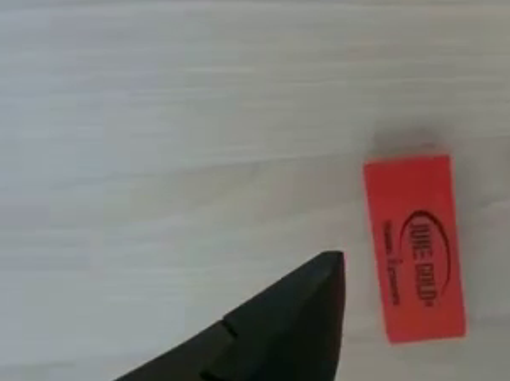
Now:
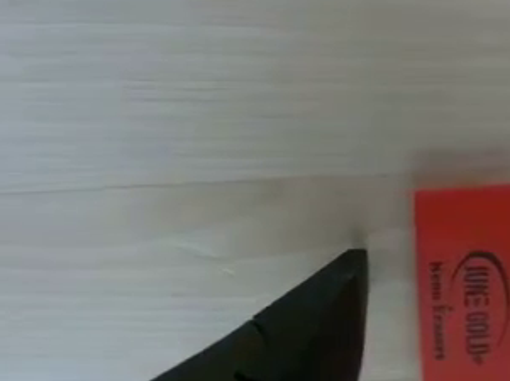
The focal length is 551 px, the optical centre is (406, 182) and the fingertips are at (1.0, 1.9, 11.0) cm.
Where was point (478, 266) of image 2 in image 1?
[421, 224]
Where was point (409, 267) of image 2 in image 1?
[365, 230]
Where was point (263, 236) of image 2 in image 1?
[244, 210]
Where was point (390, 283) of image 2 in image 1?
[351, 246]
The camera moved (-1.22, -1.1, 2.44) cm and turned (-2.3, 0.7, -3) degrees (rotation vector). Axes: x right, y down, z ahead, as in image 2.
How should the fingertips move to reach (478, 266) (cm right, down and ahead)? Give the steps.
Match in image 1: (421, 224)
Lens distortion: small
Corrected for the turn = (421, 224) rotated by (2.3, -0.7, 3) degrees = (413, 202)
Shift in x = 413 - 478 = -65 px
Pixels from centre = 413 - 406 = 7 px
Depth = (focal length * move right - pixels from centre * move ahead) / shift = (551 * (-1.22) - 7 * 2.44) / (-65) = (-672.22 - 17.08) / (-65) = -689.3 / (-65) = 10.6 cm
Right of the camera = (x - centre x) * depth / focal length = (478 - 406) * 10.6 / 551 = 1.4 cm
Down from the camera = (y - centre y) * depth / focal length = (266 - 182) * 10.6 / 551 = 1.6 cm
From the fingertips = (right, down, depth) - fingertips = (1.4, 1.6, 10.6) - (1.0, 1.9, 11.0) = (0.4, -0.3, -0.4) cm
Between the fingers? yes
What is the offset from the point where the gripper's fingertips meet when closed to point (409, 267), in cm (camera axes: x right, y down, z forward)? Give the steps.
Match in image 1: (365, 230)
Lens distortion: small
Corrected for the turn = (365, 230) rotated by (2.3, -0.7, 3) degrees = (356, 205)
Shift in y = 205 - 267 = -62 px
Pixels from centre = 205 - 182 = 23 px
Depth = (focal length * move down - pixels from centre * move ahead) / shift = (551 * (-1.1) - 23 * 2.44) / (-62) = (-606.1 - 56.12) / (-62) = -662.22 / (-62) = 10.7 cm
Right of the camera = (x - centre x) * depth / focal length = (409 - 406) * 10.7 / 551 = 0.1 cm
Down from the camera = (y - centre y) * depth / focal length = (267 - 182) * 10.7 / 551 = 1.7 cm
From the fingertips = (right, down, depth) - fingertips = (0.1, 1.7, 10.7) - (1.0, 1.9, 11.0) = (-0.9, -0.2, -0.3) cm
Between the fingers? yes
